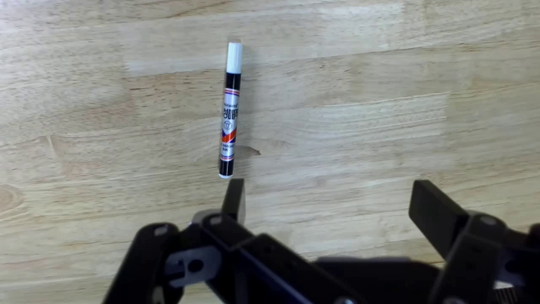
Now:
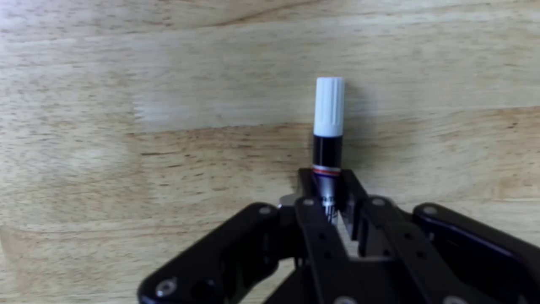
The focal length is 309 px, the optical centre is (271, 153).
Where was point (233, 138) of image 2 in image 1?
[180, 78]
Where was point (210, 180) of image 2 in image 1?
[169, 102]
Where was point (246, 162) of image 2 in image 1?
[188, 91]
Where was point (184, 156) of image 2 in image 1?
[154, 89]
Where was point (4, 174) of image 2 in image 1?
[52, 104]
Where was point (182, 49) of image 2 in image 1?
[147, 30]
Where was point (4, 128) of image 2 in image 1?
[51, 77]
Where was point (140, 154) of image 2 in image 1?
[129, 89]
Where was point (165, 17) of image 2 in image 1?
[137, 14]
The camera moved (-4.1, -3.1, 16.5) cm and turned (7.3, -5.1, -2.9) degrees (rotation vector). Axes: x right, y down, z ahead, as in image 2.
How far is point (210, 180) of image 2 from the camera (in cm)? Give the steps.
Match in image 1: (169, 102)
Lens distortion: small
With the camera's turn undone = (169, 102) rotated by (-7.3, 5.1, 2.9) degrees = (201, 138)
Disparity in y = 138 - 180 = -42 px
Pixels from centre = 138 - 153 = -15 px
Depth = (focal length * move down - pixels from centre * move ahead) / disparity = (309 * (-3.1) - (-15) * 16.5) / (-42) = (-957.9 - (-247.5)) / (-42) = -710.4 / (-42) = 16.9 cm
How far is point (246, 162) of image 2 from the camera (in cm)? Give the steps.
Match in image 1: (188, 91)
Lens distortion: small
With the camera's turn undone = (188, 91) rotated by (-7.3, 5.1, 2.9) degrees = (220, 129)
Disparity in y = 129 - 162 = -33 px
Pixels from centre = 129 - 153 = -24 px
Depth = (focal length * move down - pixels from centre * move ahead) / disparity = (309 * (-3.1) - (-24) * 16.5) / (-33) = (-957.9 - (-396)) / (-33) = -561.9 / (-33) = 17.0 cm
